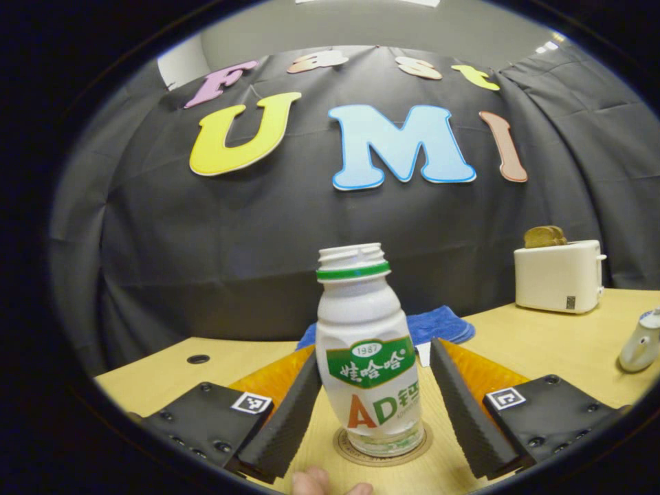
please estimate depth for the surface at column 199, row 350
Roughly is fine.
44 cm
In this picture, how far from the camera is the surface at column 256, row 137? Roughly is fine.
52 cm
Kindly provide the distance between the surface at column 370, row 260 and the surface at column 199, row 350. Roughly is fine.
58 cm
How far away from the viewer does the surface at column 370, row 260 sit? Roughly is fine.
11 cm
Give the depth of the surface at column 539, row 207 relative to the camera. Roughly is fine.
44 cm
